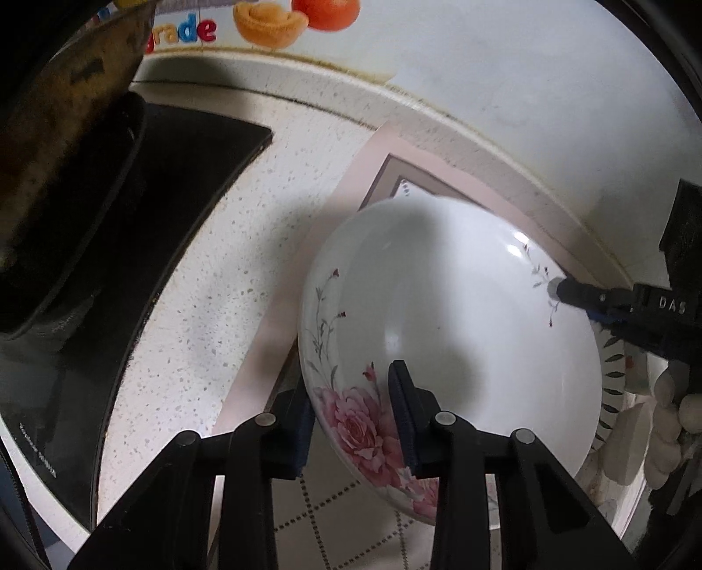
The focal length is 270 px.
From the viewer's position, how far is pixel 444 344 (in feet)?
0.51

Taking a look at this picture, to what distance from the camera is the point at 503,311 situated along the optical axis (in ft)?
0.56

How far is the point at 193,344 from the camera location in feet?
0.47

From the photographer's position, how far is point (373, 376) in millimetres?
132

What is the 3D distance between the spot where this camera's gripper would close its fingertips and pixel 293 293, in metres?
0.06

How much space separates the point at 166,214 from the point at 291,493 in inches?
8.29

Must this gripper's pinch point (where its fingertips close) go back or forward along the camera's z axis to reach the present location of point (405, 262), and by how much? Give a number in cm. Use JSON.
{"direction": "forward", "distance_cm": 2.5}

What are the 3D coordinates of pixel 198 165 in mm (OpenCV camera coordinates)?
(-128, -110, 177)

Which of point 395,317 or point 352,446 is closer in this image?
point 352,446

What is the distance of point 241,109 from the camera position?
208 mm

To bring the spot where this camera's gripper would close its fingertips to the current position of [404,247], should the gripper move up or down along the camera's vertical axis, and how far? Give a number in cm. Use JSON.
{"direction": "up", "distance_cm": 6.4}

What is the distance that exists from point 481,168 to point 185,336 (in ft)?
1.01

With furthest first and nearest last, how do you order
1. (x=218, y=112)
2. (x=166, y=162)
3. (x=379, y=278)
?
(x=218, y=112), (x=166, y=162), (x=379, y=278)

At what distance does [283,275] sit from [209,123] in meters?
0.18

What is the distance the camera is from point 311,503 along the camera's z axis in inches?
5.01

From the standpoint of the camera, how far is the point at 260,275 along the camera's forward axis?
0.17 m

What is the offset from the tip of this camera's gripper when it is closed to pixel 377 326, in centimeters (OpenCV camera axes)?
(1.4, -1.9, 1.3)

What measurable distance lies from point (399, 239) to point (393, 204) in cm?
2.1

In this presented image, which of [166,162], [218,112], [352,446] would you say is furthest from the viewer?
[218,112]

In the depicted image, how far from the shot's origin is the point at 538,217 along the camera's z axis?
24.2cm

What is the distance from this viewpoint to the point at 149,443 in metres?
0.12

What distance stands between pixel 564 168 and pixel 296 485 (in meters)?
0.38

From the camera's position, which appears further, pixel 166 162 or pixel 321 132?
pixel 321 132

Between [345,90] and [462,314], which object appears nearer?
[462,314]

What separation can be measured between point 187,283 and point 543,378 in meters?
0.27

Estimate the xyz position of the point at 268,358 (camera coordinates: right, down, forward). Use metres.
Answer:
(-0.050, 0.036, 0.151)

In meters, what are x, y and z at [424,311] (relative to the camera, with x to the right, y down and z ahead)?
(0.044, 0.008, 0.157)
